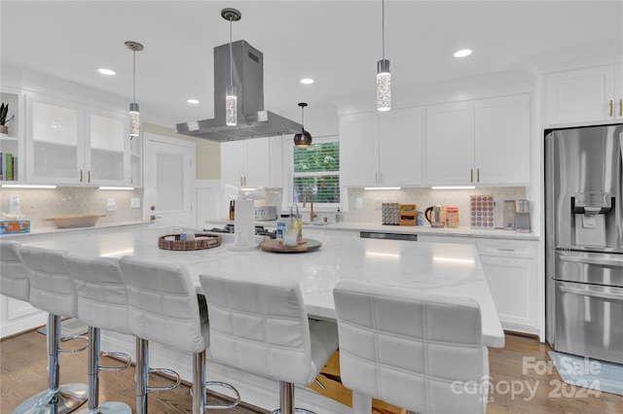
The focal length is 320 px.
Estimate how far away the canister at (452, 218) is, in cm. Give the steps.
Edge pixels: (452, 206), (452, 228)
True size ≈ 25.0 cm
Size in pixels = 228 - 206 = 22 px
Distance = focal length · true size / size in pixels = 320 · 25.0 / 22 = 363.6 cm
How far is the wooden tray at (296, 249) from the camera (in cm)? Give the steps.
Edge pixels: (259, 245), (321, 246)
True size ≈ 38.7 cm
Size in pixels = √((321 - 259)² + (246 - 245)²) = 62 px
Distance = focal length · true size / size in pixels = 320 · 38.7 / 62 = 199.7 cm
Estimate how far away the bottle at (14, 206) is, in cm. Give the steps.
Edge pixels: (15, 195), (15, 215)
True size ≈ 20.3 cm
Size in pixels = 215 - 195 = 20 px
Distance = focal length · true size / size in pixels = 320 · 20.3 / 20 = 324.8 cm
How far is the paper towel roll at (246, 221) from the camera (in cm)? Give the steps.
Edge pixels: (245, 199), (245, 250)
True size ≈ 32.6 cm
Size in pixels = 250 - 199 = 51 px
Distance = focal length · true size / size in pixels = 320 · 32.6 / 51 = 204.5 cm
